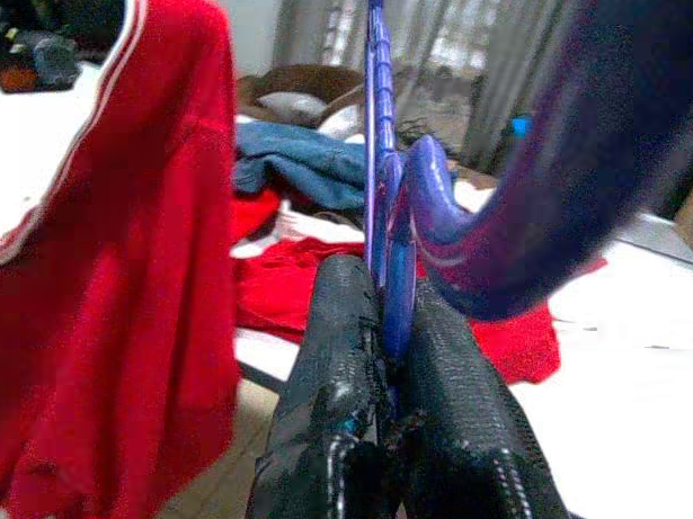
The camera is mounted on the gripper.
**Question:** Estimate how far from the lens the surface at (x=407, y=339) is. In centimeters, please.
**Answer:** 7.2 centimeters

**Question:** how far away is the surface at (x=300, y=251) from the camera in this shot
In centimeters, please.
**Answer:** 46.5 centimeters

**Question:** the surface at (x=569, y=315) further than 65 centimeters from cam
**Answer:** No

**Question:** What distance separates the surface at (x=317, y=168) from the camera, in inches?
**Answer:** 22.0 inches

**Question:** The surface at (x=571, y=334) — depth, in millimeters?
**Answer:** 501 millimeters

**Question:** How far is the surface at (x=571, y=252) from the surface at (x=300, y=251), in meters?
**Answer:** 0.425 meters

